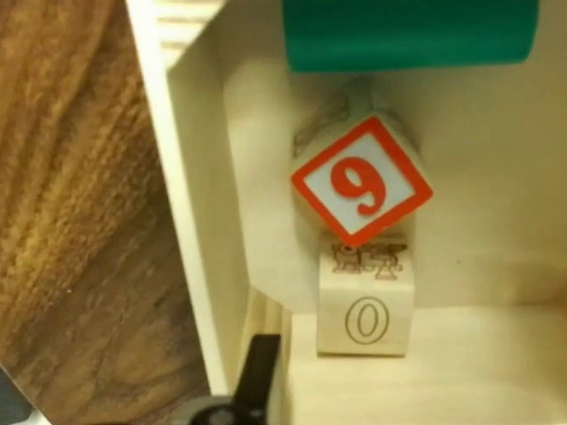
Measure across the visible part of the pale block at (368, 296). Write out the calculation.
True span ≈ 3.0 cm
Edge pixels: (319, 296), (414, 296)
Span in the image = 414 − 319 = 95 px
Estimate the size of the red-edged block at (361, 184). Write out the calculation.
True span ≈ 3.0 cm
Edge pixels: (319, 215), (405, 152)
Span in the image = √((405 − 319)² + (215 − 152)²) = 107 px
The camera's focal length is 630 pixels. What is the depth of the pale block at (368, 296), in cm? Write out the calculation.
Distance from the camera = focal length × true span / span in the image = 630 × 3.0 / 95 = 19.9 cm
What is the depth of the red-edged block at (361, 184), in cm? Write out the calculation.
Distance from the camera = focal length × true span / span in the image = 630 × 3.0 / 107 = 17.7 cm
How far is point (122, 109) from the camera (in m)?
0.192
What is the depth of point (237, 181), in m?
0.206
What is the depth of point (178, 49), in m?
0.118
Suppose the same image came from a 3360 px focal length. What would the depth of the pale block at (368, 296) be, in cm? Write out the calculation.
Distance from the camera = focal length × true span / span in the image = 3360 × 3.0 / 95 = 106.1 cm
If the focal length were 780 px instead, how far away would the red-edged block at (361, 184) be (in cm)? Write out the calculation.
Distance from the camera = focal length × true span / span in the image = 780 × 3.0 / 107 = 21.9 cm
